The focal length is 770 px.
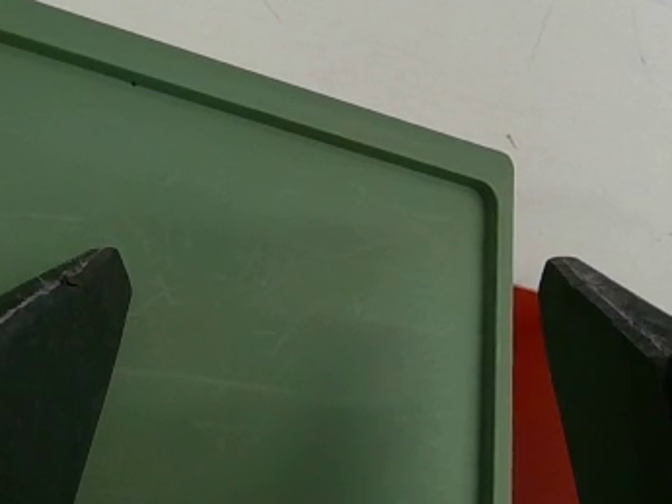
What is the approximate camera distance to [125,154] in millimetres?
162

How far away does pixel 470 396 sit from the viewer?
0.605 ft

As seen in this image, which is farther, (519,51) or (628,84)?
(628,84)

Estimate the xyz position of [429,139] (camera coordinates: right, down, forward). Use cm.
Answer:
(2.4, -3.0, 19.8)

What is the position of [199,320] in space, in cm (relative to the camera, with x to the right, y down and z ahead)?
(-2.8, 1.4, 16.2)

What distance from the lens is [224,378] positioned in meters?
0.161

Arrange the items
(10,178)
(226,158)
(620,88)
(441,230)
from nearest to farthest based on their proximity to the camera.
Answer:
(10,178), (226,158), (441,230), (620,88)

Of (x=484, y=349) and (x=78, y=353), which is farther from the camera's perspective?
(x=484, y=349)

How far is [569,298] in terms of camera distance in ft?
0.421

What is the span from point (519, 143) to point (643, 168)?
0.385 ft

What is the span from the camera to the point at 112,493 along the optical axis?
14.7 cm

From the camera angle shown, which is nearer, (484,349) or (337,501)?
(337,501)

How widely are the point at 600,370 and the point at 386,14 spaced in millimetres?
417

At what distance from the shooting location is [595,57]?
0.574m

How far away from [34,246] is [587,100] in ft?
1.596

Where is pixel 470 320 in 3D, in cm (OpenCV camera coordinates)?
(3.3, 1.6, 19.0)

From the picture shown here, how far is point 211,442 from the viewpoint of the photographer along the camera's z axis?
0.157 meters

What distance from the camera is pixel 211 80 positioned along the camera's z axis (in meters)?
0.170

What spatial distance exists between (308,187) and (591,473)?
0.090 metres

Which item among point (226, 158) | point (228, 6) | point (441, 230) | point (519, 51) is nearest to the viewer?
point (226, 158)

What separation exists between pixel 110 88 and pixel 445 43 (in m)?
0.381

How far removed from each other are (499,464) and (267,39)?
32.7cm

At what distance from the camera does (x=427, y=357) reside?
0.182 meters
